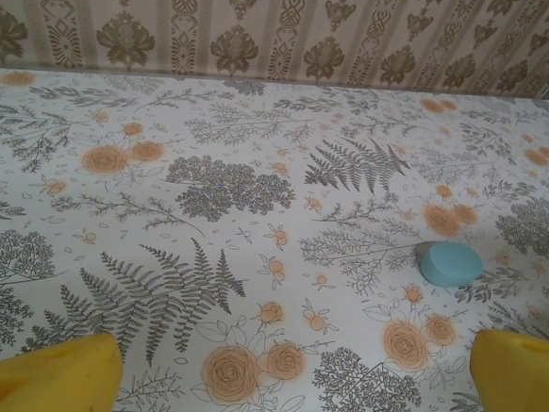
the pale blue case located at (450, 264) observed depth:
34 cm
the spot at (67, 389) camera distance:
7 cm
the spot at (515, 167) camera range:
53 cm
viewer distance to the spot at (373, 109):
55 cm
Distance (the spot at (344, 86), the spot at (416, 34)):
14 cm
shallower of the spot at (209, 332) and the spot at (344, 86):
the spot at (209, 332)
